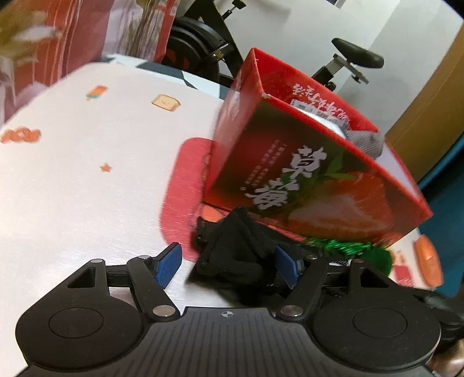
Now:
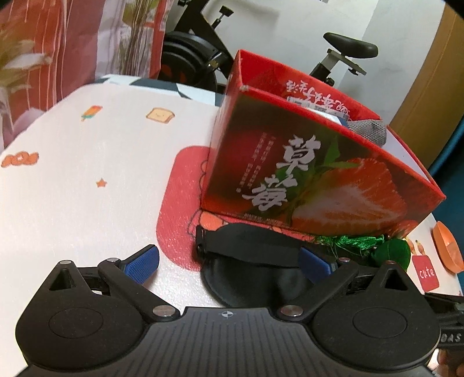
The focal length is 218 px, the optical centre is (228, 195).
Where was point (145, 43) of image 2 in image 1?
[154, 26]
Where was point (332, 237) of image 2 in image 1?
[322, 240]
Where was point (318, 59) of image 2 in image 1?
[323, 63]
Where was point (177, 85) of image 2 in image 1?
[182, 72]
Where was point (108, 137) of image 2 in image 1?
[113, 120]
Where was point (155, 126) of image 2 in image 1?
[160, 113]
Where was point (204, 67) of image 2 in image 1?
[209, 56]
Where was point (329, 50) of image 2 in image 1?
[335, 55]
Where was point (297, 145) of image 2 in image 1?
[305, 154]
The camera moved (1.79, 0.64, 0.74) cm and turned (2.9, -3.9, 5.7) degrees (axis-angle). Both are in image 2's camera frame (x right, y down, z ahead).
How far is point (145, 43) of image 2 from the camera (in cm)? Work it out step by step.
Match in image 1: (154, 26)
Lens distortion: too large to triangulate
Depth by eye ≈ 48.7 cm
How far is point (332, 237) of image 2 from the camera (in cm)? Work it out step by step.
Match in image 1: (322, 240)
Lens distortion: too large to triangulate
Depth by eye ≈ 23.6 cm
